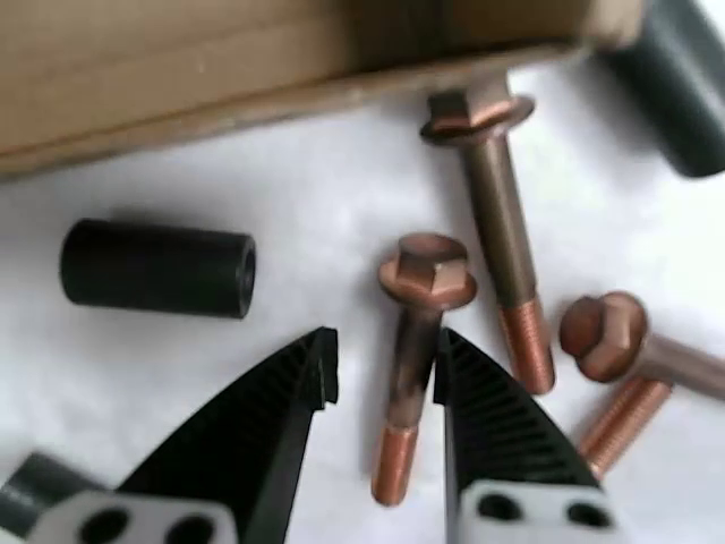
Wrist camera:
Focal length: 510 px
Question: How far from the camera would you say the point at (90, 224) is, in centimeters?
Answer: Around 10.5 cm.

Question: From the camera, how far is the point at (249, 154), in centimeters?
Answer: I'd estimate 11.3 cm.

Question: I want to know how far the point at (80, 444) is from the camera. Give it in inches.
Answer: Estimated at 5.6 in.

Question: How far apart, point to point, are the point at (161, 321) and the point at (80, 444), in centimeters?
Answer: Straight line: 4.7 cm.

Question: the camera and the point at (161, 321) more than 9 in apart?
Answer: no

